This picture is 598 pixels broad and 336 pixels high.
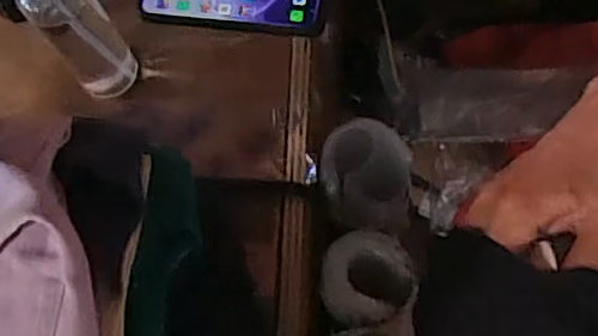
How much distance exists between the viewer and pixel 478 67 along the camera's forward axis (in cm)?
105.0

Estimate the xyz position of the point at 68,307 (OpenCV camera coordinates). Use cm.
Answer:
(-6.9, 4.2, 21.0)

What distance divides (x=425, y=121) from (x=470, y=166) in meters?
0.12

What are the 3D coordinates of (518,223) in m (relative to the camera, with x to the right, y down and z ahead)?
(0.100, 0.025, 0.310)

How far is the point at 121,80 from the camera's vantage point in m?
0.58

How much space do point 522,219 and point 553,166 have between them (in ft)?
0.10

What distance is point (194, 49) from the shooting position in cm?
59.4

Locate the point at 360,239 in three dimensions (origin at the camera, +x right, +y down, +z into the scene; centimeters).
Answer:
(5.7, 6.6, 63.3)

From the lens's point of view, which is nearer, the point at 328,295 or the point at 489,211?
the point at 489,211

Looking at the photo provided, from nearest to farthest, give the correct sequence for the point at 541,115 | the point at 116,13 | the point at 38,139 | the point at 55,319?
1. the point at 55,319
2. the point at 38,139
3. the point at 116,13
4. the point at 541,115

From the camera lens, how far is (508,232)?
310 mm

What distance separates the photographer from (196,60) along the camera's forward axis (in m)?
0.59

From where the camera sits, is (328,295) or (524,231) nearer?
(524,231)

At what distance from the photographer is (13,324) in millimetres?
214

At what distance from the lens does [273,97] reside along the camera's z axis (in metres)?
0.57

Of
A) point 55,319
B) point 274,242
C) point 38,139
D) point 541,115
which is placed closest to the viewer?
point 55,319

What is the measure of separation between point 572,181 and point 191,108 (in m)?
0.33

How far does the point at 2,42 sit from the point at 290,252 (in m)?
0.32

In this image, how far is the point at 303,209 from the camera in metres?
0.55

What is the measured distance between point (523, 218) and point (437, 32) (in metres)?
0.86

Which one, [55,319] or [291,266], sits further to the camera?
[291,266]

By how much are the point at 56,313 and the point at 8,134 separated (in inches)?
2.99

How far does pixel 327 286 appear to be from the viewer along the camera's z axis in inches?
24.52
